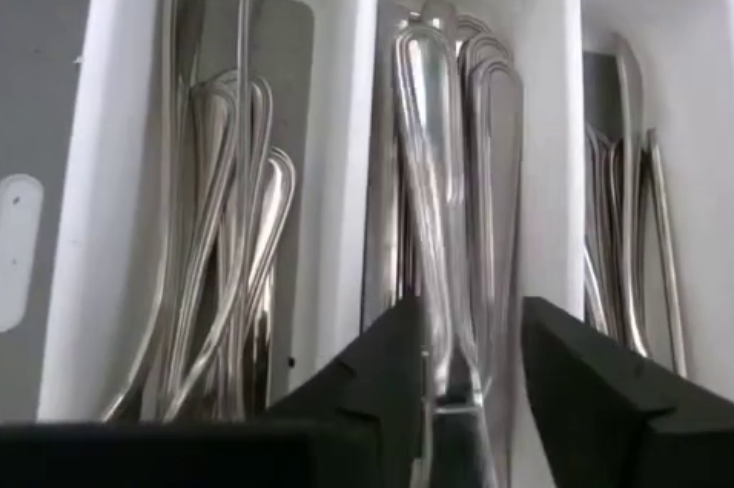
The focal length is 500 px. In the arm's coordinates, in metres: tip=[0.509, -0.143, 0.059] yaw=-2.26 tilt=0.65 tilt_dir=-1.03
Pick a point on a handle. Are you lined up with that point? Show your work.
Handle: pixel (456, 424)
Spot straight below the gripper: (425, 334)
Error right in the image ≈ 0.010 m
Error up in the image ≈ -0.024 m
Image right, in the arm's axes = (cos(yaw), sin(yaw)) = (cos(-2.26), sin(-2.26)) = (-0.636, -0.772)
Image up, in the arm's axes = (-sin(yaw), cos(yaw)) = (0.772, -0.636)
Move = error right * image right + error up * image up = 0.010 * (-0.636, -0.772) + (-0.024) * (0.772, -0.636) = (-0.025, 0.008) m
Target = tip + move = (0.509, -0.143) + (-0.025, 0.008) = (0.484, -0.135) m
Length of the move = sqrt((-0.025)^2 + 0.008^2) = 0.026 m
Lined up (within 0.02 m)? 0.026 >= 0.02, so no
